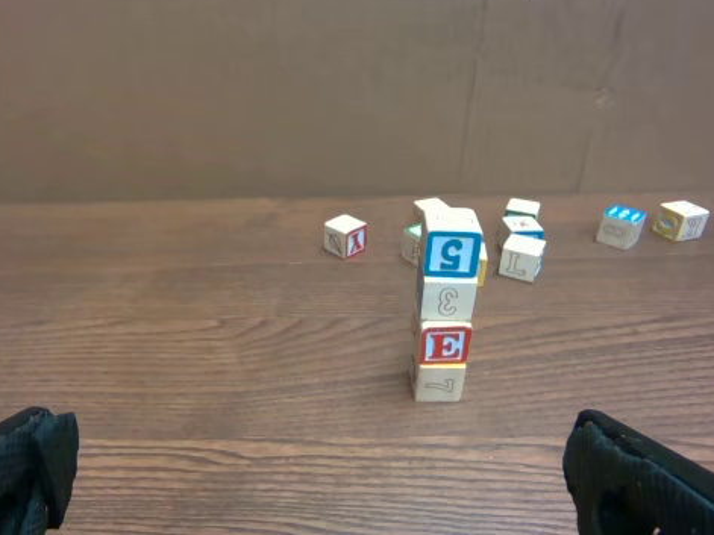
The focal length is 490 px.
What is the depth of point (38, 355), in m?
0.37
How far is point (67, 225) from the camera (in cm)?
57.3
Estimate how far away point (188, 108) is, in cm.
58.8
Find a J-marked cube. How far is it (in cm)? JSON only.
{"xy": [347, 237], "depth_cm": 47.0}
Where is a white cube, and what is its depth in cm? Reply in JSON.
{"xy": [525, 208], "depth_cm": 49.7}
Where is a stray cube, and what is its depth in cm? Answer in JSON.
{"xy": [623, 222], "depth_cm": 47.0}
